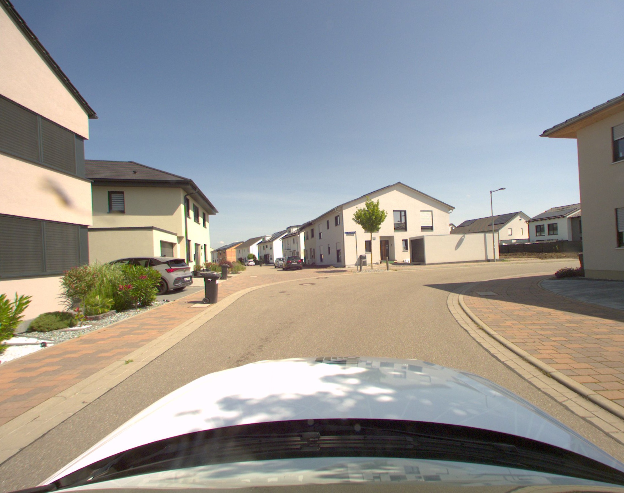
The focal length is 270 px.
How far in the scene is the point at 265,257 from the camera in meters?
76.2

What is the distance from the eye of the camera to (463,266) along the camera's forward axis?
19301 mm

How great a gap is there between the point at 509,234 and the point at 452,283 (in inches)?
2206

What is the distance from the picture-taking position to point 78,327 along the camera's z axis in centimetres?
649

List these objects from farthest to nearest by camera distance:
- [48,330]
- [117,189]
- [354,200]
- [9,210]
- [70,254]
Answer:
[354,200]
[117,189]
[70,254]
[9,210]
[48,330]

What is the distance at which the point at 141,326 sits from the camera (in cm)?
615

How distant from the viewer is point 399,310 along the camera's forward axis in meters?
6.90

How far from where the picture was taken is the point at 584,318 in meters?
4.84

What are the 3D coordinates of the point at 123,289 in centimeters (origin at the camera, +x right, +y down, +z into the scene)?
(-508, 117, 783)

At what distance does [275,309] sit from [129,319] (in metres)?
3.48

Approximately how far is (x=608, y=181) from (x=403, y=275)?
955cm

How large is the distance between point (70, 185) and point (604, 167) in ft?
57.7

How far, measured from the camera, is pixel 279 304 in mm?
8361

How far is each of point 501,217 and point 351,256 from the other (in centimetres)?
5075

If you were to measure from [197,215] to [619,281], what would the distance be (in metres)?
24.5

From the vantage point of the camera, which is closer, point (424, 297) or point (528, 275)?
point (424, 297)

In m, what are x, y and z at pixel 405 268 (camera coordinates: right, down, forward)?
(7.47, 1.68, 20.82)

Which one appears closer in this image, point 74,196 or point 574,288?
point 574,288

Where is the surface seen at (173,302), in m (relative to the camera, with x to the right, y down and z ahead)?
(-4.47, 1.81, 9.24)

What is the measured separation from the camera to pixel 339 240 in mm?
28430

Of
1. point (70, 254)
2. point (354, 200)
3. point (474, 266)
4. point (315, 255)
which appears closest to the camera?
point (70, 254)

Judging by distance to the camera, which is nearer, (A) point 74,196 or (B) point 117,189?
(A) point 74,196

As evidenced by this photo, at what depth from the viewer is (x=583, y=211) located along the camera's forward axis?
938cm
